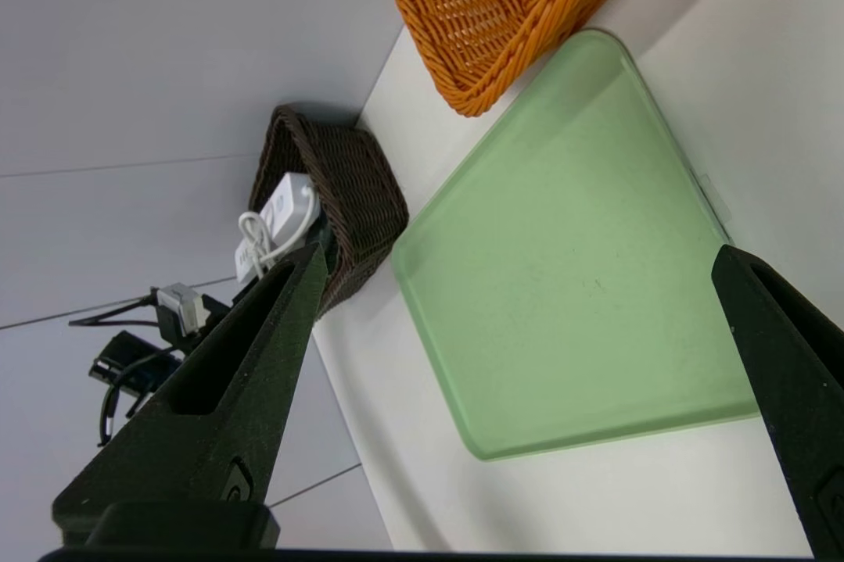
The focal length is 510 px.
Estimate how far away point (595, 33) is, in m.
0.331
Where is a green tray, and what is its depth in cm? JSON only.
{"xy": [558, 248], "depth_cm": 40.4}
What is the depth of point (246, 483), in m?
0.077
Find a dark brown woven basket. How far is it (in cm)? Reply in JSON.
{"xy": [332, 152], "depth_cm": 53.5}
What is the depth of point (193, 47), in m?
0.429
